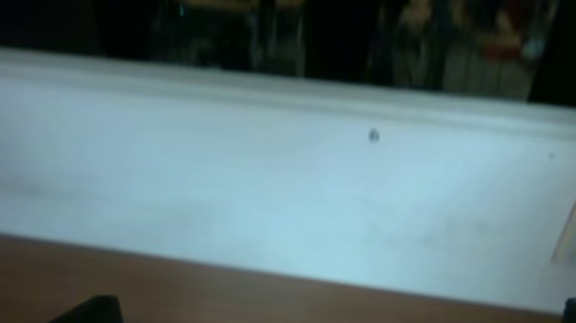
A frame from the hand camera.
How far does the spot at [212, 91] lie from the point of view of this shot?
72.8 centimeters
need distance the spot at [180, 0] to the spot at [212, 91]
14.4 centimeters
Tell me the distance from the viewpoint to the spot at [248, 41].
71.3 centimeters
